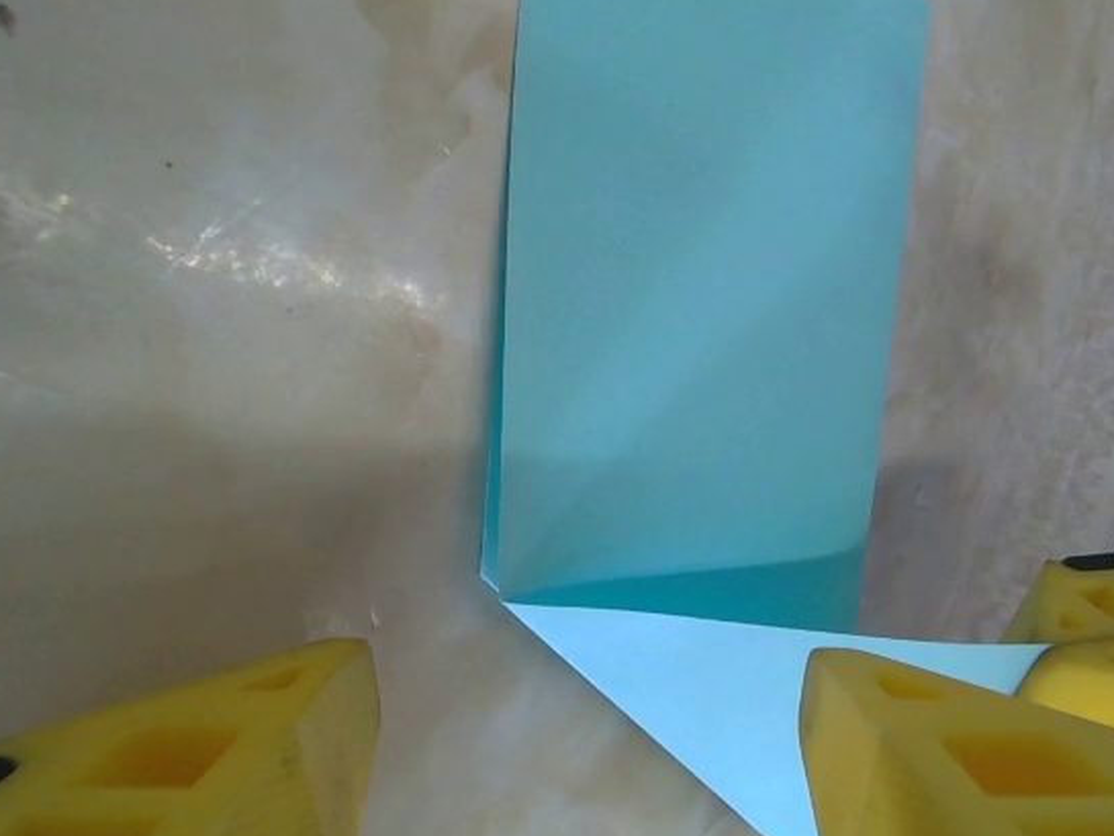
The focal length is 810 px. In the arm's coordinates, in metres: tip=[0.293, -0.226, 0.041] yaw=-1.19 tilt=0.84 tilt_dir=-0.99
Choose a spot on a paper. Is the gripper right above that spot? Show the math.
Paper: at (722, 62)
Going straight down, the gripper lands at: (444, 598)
Gap right in the image ≈ 0.055 m
Gap up in the image ≈ 0.073 m
Image right, in the arm's axes = (cos(yaw), sin(yaw)) = (cos(-1.19), sin(-1.19)) = (0.372, -0.928)
Image up, in the arm's axes = (-sin(yaw), cos(yaw)) = (0.928, 0.372)
Move = gap right × image right + gap up × image up = 0.055 × (0.372, -0.928) + 0.073 × (0.928, 0.372) = (0.088, -0.024) m
Goal = tip + move = (0.293, -0.226) + (0.088, -0.024) = (0.381, -0.250) m
Distance to move = √(0.088² + (-0.024)²) = 0.091 m
Lined up (within 0.02 m)? 0.091 ≥ 0.02, so no
